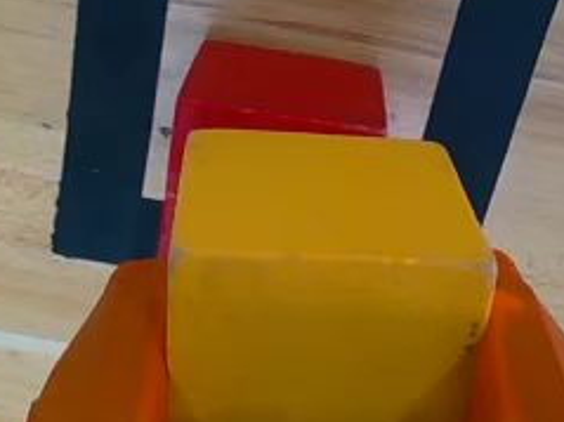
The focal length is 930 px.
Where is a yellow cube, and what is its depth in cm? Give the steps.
Pixel: (329, 255)
Edge pixels: (169, 313), (482, 330)
Size in the image = sqrt((482 - 169)^2 + (330 - 313)^2) = 313 px
Actual size: about 4.0 cm
Depth = focal length * actual size / size in the image = 930 * 4.0 / 313 = 11.9 cm
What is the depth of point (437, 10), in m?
0.200
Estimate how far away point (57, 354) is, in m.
0.248
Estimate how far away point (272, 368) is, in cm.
12.1
